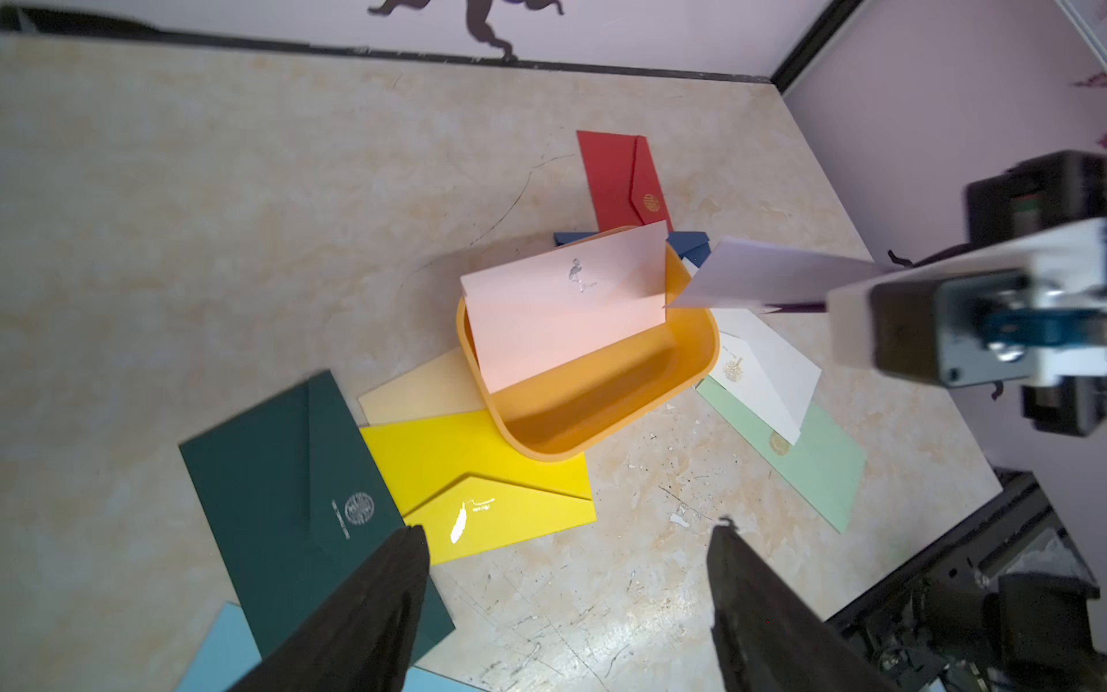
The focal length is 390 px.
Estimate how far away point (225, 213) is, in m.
0.35
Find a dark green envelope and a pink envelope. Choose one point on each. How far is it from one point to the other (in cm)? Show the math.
Dark green envelope: pixel (301, 512), depth: about 29.5 cm
Pink envelope: pixel (559, 304), depth: about 35.4 cm
Gap across the image: about 25.0 cm
Depth gap = 35.4 - 29.5 = 5.9 cm
Total distance = sqrt(gap across the image^2 + depth gap^2) = sqrt(25.0^2 + 5.9^2) = 25.7 cm
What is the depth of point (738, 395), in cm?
45.3
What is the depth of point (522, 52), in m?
0.56
